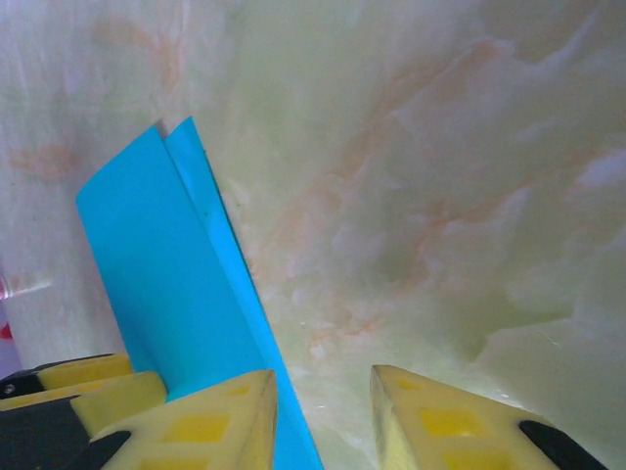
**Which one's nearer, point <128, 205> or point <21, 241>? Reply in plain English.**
Point <128, 205> sits closer.

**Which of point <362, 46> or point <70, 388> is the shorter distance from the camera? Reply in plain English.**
Point <362, 46> is closest.

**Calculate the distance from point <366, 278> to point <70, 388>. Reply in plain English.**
About 148 millimetres apart.

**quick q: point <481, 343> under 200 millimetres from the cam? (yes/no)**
yes

